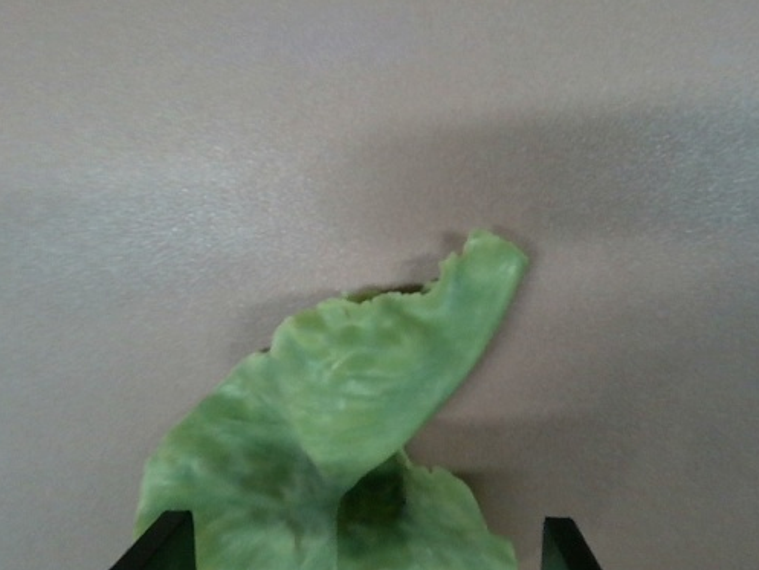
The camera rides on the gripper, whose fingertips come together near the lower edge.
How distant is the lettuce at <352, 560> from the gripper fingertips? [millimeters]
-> 8 mm
